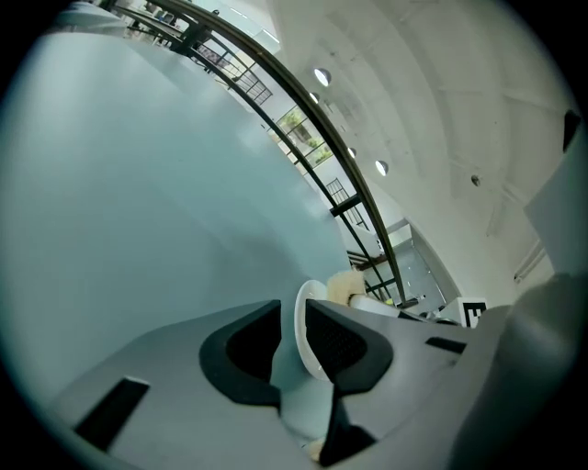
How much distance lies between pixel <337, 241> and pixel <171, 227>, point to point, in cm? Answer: The distance is about 57.2 cm.
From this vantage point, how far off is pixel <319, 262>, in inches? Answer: The depth is 13.0 in.
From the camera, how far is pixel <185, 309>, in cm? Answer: The depth is 8.2 cm.
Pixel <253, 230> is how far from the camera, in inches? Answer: Estimated at 7.6 in.
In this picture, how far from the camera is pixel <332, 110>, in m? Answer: Roughly 4.571 m.
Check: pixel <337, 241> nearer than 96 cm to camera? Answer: Yes
